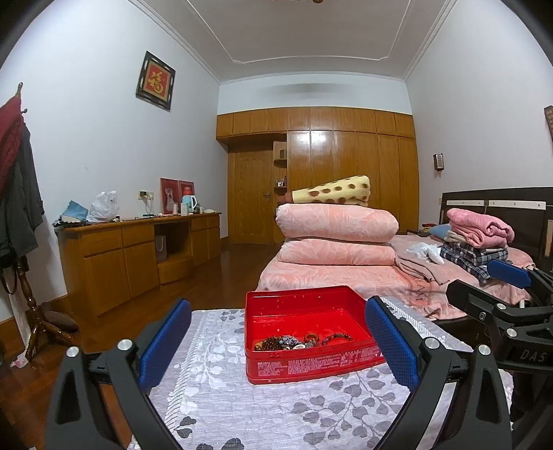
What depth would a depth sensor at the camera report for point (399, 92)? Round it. Estimated at 3.0 metres.
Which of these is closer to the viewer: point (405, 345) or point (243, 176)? The nearer one is point (405, 345).
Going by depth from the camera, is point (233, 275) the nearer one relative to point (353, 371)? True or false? False
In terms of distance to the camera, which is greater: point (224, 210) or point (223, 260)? Point (224, 210) sits farther back.
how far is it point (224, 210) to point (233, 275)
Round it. My estimate is 2.1 metres.
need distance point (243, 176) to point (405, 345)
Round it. Roughly 4.2 metres in a straight line.
